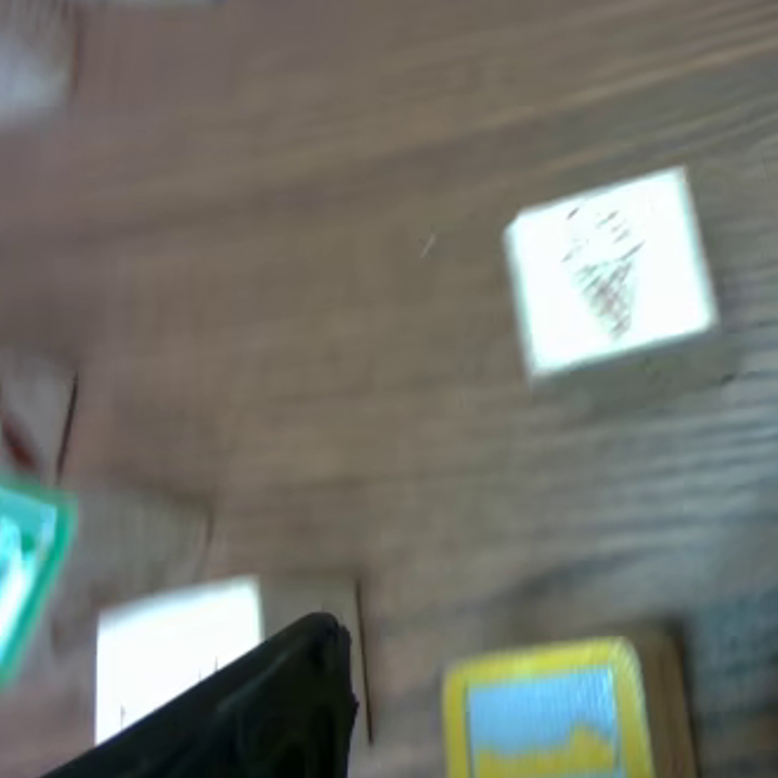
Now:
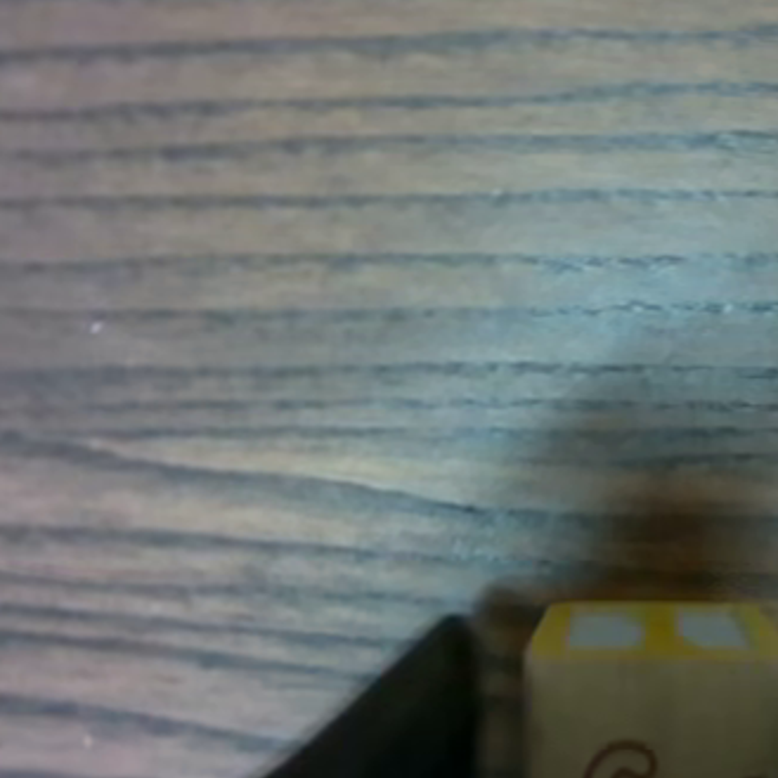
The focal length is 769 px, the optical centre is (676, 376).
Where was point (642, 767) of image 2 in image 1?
moved
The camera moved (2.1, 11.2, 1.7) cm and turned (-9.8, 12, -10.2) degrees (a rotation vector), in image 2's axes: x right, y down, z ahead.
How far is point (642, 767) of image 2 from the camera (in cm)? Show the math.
Same point in image 1: it moved, so can't triangulate
Depth by eye ≈ 7.9 cm
